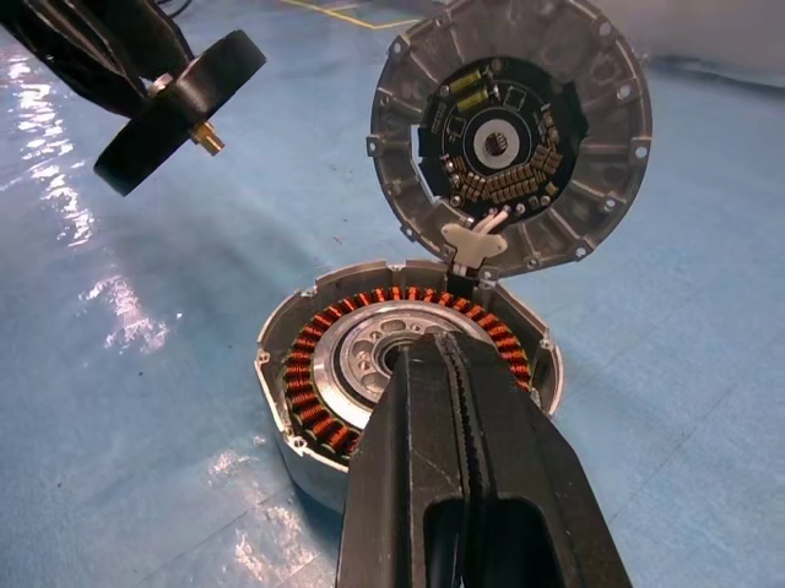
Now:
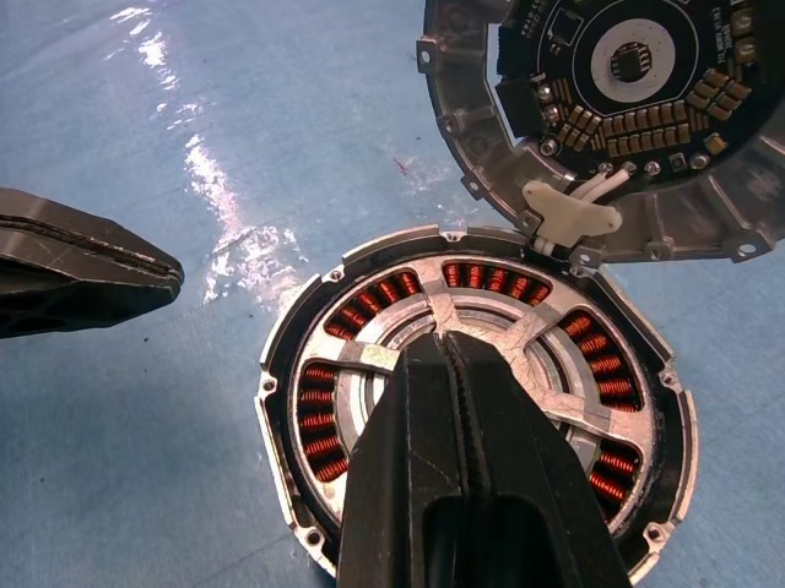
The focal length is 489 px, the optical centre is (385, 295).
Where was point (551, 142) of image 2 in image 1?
[457, 197]
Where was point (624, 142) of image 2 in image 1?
[501, 193]
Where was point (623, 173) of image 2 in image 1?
[503, 213]
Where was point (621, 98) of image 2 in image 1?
[494, 166]
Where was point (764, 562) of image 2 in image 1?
[636, 481]
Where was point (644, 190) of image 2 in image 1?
[517, 222]
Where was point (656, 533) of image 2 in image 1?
hidden
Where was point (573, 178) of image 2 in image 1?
[473, 220]
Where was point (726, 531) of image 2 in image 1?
[610, 465]
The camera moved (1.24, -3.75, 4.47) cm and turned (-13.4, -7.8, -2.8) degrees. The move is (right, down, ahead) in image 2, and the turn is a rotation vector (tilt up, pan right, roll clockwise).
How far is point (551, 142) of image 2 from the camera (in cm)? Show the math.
Match in image 1: (457, 197)
Lens distortion: small
Corrected for the turn = (457, 197) rotated by (13.4, 7.8, 2.8) degrees = (544, 70)
Shift in y = 70 - 142 = -72 px
Pixels from centre = 70 - 295 = -225 px
Depth = (focal length · move down - pixels from centre · move ahead) / shift = (489 · (-3.75) - (-225) · 4.47) / (-72) = (-1833.75 - (-1005.75)) / (-72) = -828 / (-72) = 11.5 cm
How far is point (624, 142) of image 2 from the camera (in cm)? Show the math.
Match in image 1: (501, 193)
Lens distortion: small
Corrected for the turn = (501, 193) rotated by (13.4, 7.8, 2.8) degrees = (596, 65)
Shift in y = 65 - 142 = -77 px
Pixels from centre = 65 - 295 = -230 px
Depth = (focal length · move down - pixels from centre · move ahead) / shift = (489 · (-3.75) - (-230) · 4.47) / (-77) = (-1833.75 - (-1028.1)) / (-77) = -805.65 / (-77) = 10.5 cm
